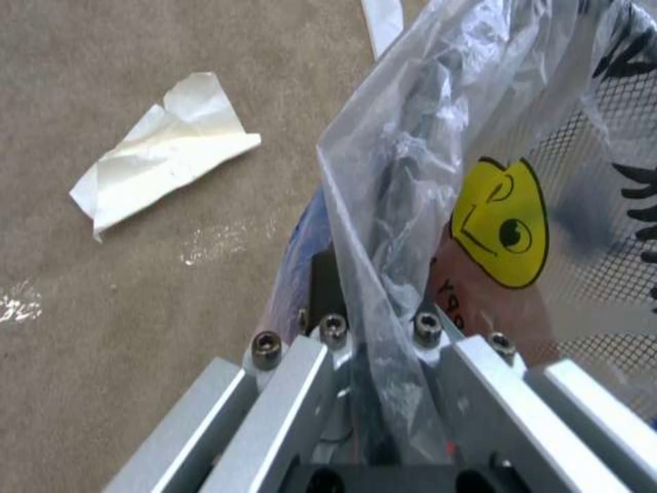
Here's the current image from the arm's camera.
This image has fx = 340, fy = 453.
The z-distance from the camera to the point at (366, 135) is 11.0 cm.
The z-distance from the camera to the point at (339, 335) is 9.7 cm.
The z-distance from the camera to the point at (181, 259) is 46.9 cm.
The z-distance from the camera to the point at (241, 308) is 46.7 cm.
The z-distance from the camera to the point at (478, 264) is 22.0 cm.
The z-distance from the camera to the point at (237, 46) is 64.2 cm.
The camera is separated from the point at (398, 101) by 11.1 cm.
